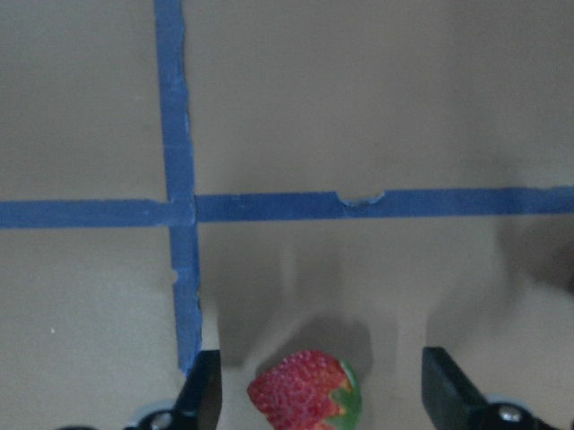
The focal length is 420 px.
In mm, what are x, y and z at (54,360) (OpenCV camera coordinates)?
(-86, 53, 153)

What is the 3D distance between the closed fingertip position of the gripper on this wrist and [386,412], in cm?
3.1

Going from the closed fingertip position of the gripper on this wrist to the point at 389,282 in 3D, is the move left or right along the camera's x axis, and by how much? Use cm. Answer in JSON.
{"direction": "right", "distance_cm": 2.4}

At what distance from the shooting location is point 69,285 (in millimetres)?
148

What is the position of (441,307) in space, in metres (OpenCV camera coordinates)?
(0.056, 0.033, 0.151)

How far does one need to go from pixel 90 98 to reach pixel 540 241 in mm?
162

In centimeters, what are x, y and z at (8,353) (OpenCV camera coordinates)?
(-10.3, 5.0, 15.2)

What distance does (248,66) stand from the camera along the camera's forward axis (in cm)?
13.6

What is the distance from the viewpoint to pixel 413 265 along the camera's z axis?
0.148 m

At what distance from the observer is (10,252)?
0.146 meters

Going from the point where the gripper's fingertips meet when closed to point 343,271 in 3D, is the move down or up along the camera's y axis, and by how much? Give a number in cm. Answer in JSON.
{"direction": "up", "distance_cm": 3.8}

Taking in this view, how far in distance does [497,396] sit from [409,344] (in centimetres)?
4.1

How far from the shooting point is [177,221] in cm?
14.4

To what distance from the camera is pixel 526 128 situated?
0.140 m

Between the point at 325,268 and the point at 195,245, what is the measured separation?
4.7 cm

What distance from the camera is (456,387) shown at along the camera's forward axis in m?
0.121

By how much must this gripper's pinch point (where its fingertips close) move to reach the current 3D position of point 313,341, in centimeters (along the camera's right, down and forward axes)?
(-0.3, -1.1, -0.6)

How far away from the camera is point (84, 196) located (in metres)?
0.143

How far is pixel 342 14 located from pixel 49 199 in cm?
11.6

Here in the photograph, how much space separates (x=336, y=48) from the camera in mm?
135

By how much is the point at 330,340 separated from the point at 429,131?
0.270 ft

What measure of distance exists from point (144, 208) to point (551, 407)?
170 mm
